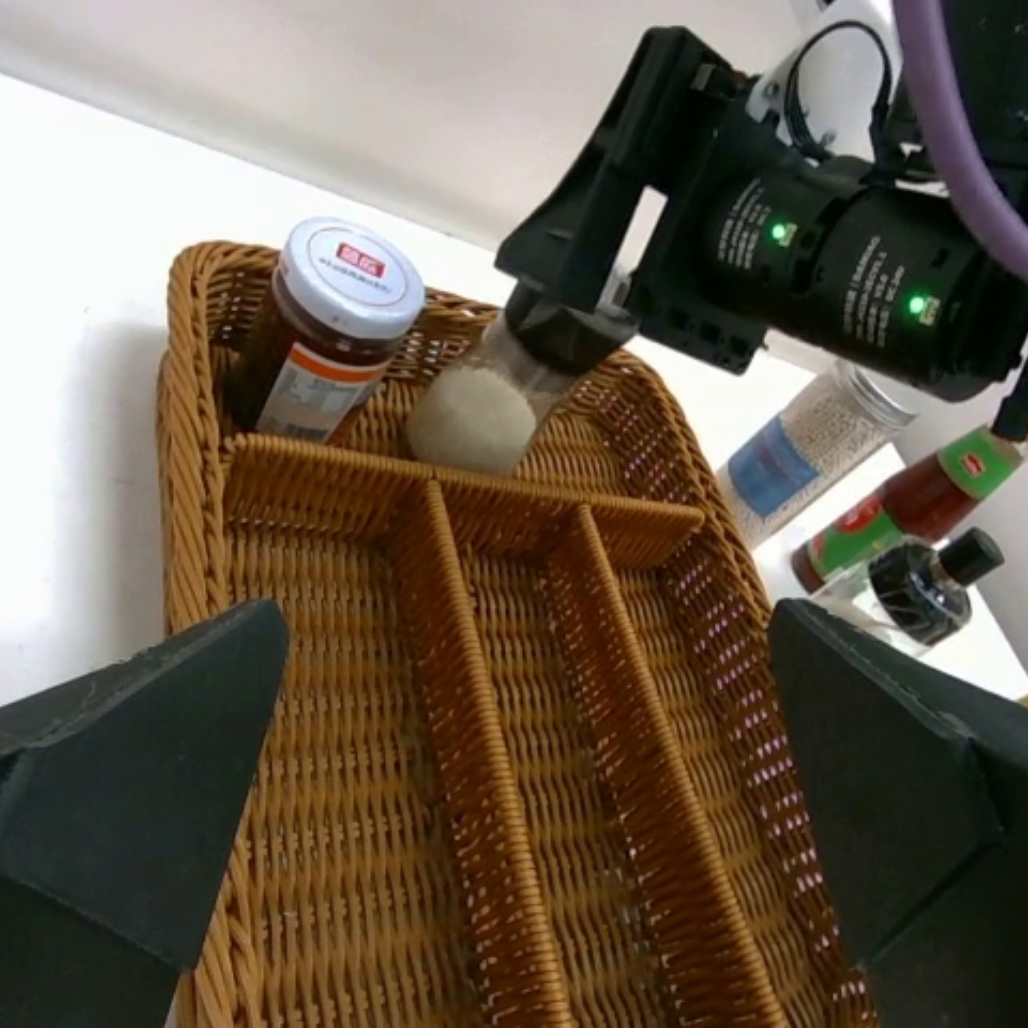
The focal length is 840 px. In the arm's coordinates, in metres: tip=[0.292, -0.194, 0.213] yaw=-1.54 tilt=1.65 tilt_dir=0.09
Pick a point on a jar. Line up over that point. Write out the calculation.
Jar: at (339, 311)
Spot straight below the gripper: (210, 939)
Gap right in the picture ≈ -0.038 m (measured parallel to the ground, though from here the point appears right of the landing spot)
Gap up in the picture ≈ 0.204 m
Picture right, in the arm's axes = (cos(yaw), sin(yaw)) = (cos(-1.54), sin(-1.54)) = (0.031, -1.000)
Picture up, in the arm's axes = (-sin(yaw), cos(yaw)) = (1.000, 0.031)
Move = gap right * picture right + gap up * picture up = -0.038 * (0.031, -1.000) + 0.204 * (1.000, 0.031) = (0.203, 0.044) m
Goal = tip + move = (0.292, -0.194) + (0.203, 0.044) = (0.495, -0.150) m
Length of the move = sqrt(0.203^2 + 0.044^2) = 0.208 m
Lined up to begin with (within 0.02 m)? 0.208 >= 0.02, so no
